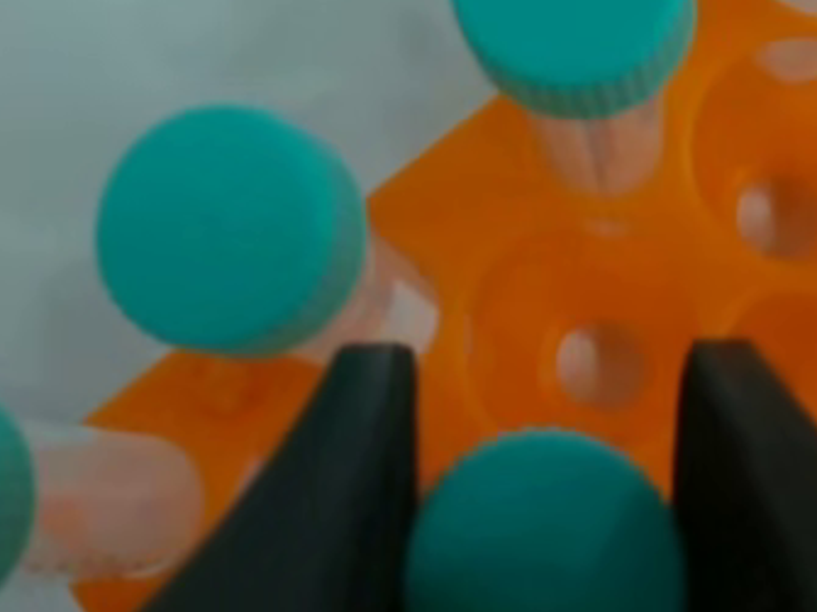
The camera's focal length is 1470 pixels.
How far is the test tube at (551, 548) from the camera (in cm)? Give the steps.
Real size ~ 1.8 cm
Endpoints: (408, 548), (679, 548)
Size in the image = 679 - 408 = 271 px
Depth = focal length * real size / size in the image = 1470 * 1.8 / 271 = 9.8 cm
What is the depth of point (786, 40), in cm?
19.2
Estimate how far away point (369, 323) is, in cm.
14.6
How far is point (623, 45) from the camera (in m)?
0.122
